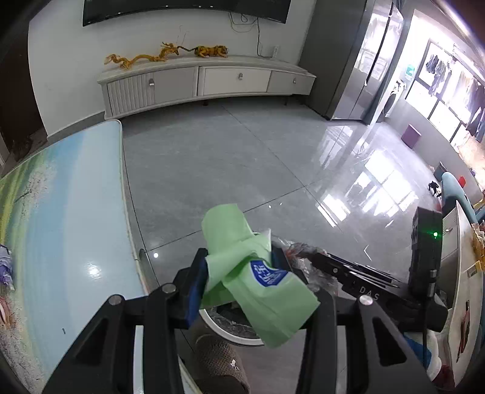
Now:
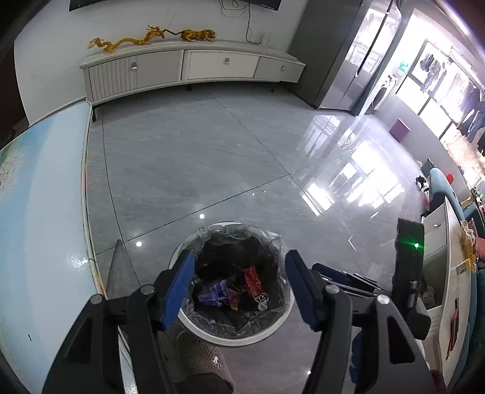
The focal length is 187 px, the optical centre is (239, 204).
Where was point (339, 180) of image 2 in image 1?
[354, 190]
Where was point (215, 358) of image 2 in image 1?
[233, 361]
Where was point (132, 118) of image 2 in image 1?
[151, 133]
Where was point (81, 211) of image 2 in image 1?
[123, 219]
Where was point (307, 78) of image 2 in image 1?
[318, 89]
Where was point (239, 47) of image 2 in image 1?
[251, 62]
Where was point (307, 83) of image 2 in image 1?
[319, 95]
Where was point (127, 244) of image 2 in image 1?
[150, 253]
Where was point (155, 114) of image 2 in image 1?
[173, 129]
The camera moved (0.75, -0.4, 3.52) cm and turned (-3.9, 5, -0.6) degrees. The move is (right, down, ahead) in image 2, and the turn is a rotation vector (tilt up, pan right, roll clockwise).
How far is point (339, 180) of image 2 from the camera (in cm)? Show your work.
Match in image 1: (354, 190)
Lens distortion: too large to triangulate
Estimated depth ≈ 101.9 cm
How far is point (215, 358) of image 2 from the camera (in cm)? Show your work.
Match in image 1: (233, 361)
Lens distortion: too large to triangulate
Estimated depth ≈ 38.0 cm
